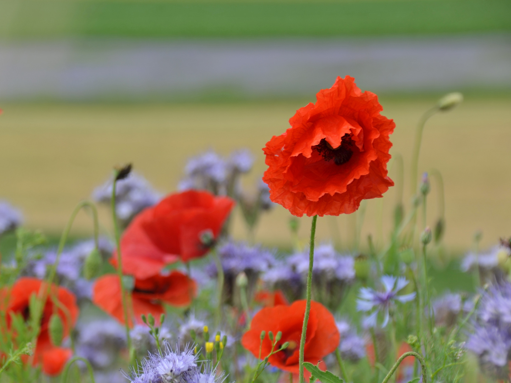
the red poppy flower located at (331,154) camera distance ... 47.4 centimeters
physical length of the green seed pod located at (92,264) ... 1.9 centimeters
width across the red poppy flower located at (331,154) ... 7.2 centimeters
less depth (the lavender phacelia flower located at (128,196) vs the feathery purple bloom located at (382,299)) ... the feathery purple bloom
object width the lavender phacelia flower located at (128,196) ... 4.4 centimeters
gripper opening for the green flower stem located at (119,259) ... 0.2 centimeters
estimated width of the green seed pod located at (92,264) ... 1.1 centimeters
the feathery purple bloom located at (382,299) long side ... 3.4 centimeters
